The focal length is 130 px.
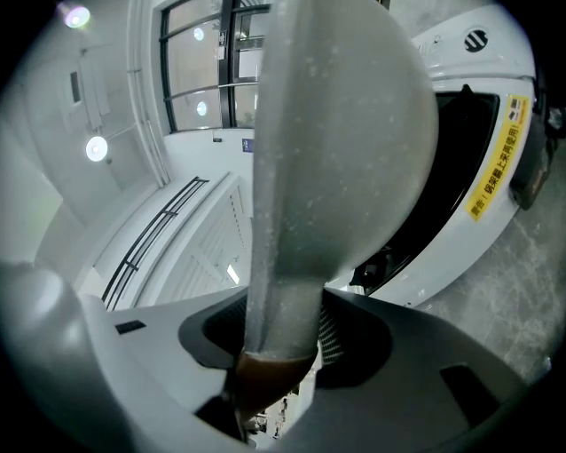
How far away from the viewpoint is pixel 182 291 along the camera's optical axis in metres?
1.766

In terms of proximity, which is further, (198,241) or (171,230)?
(198,241)

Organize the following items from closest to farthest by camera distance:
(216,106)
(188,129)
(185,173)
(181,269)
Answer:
1. (181,269)
2. (216,106)
3. (188,129)
4. (185,173)

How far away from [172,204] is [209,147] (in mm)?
1359

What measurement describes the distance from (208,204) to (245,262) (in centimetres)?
351.5

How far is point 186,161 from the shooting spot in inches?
98.52

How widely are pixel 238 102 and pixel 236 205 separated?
226.1cm

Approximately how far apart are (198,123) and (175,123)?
26.94 inches

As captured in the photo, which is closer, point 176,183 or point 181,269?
point 181,269

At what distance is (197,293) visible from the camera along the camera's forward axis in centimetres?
219.7

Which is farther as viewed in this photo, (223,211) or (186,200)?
(223,211)

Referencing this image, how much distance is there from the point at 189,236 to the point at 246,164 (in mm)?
1696

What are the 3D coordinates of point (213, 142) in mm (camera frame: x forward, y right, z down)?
(2182, -1358, -1628)

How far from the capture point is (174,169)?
267.2cm

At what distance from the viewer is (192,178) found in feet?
9.349

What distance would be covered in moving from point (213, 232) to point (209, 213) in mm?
666

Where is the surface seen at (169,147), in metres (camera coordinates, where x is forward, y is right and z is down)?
(2.275, -2.651, -1.810)

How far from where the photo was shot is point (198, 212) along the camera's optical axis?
194.2 centimetres

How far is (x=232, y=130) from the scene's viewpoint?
2001 millimetres

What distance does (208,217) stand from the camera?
6.519 ft

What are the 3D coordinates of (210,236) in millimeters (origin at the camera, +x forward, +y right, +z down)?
(2493, -1444, 208)

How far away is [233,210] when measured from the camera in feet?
11.093

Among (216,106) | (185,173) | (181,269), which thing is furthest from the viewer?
(185,173)
